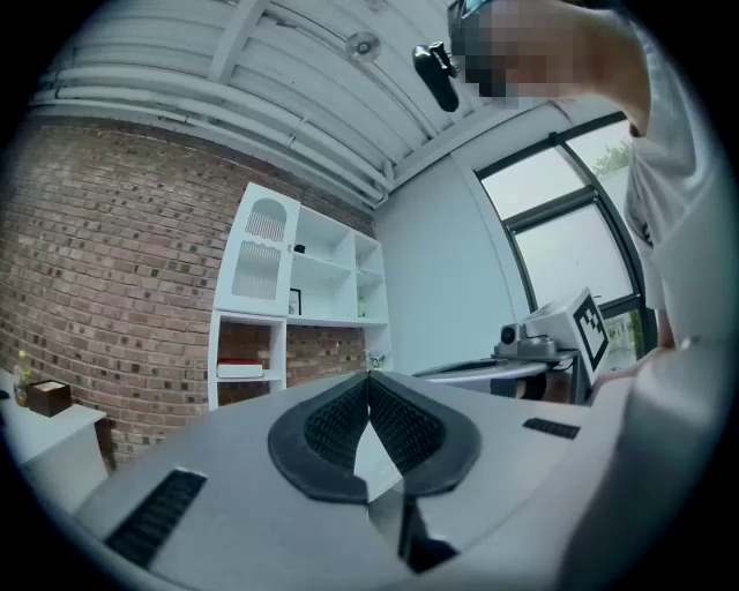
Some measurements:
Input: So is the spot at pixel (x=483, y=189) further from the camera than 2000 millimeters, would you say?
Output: No.
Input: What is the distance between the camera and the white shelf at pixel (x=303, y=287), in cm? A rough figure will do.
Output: 105 centimeters.
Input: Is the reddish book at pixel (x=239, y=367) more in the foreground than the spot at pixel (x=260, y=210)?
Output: Yes.
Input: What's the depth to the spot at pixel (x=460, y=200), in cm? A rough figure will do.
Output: 125 centimeters.
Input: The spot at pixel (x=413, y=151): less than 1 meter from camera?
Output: No.
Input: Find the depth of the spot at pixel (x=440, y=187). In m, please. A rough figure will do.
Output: 1.39 meters.
